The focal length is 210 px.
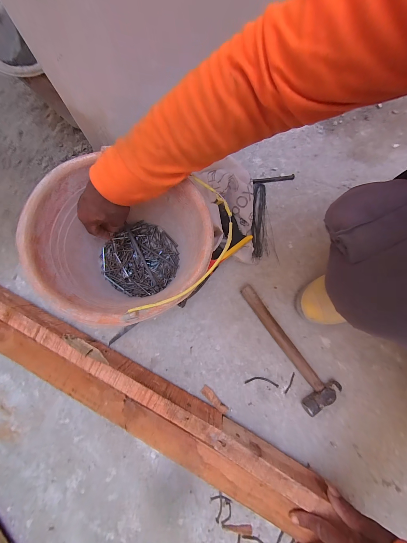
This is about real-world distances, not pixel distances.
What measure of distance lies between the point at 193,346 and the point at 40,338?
0.306m

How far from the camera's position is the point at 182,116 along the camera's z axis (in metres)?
0.237

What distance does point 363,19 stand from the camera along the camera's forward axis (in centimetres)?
14.3

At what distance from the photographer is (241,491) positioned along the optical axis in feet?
1.179

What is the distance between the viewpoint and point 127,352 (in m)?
0.456

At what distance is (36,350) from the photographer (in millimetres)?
414

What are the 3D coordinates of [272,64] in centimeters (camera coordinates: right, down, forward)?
(6.4, -19.1, 19.2)

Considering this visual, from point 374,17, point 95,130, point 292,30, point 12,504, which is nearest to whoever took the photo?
point 374,17

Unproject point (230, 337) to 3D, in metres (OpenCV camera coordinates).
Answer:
(0.061, 0.149, 0.471)

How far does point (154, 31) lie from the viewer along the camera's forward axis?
283mm

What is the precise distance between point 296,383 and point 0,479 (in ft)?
1.999

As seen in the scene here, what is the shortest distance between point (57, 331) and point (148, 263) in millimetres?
227

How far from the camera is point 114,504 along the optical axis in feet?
1.274

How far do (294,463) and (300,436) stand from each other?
1.98 inches

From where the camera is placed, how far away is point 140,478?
0.399 m

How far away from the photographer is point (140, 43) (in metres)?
0.283

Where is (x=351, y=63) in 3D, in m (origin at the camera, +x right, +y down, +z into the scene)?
(0.114, -0.159, 0.160)

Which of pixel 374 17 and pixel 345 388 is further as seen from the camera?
pixel 345 388

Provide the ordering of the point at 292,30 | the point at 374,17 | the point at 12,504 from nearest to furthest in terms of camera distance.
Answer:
the point at 374,17, the point at 292,30, the point at 12,504

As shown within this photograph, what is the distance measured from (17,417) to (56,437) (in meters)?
0.090

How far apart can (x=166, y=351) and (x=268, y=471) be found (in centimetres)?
27.4

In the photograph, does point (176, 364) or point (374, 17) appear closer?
point (374, 17)

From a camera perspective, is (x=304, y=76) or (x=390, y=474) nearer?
(x=304, y=76)
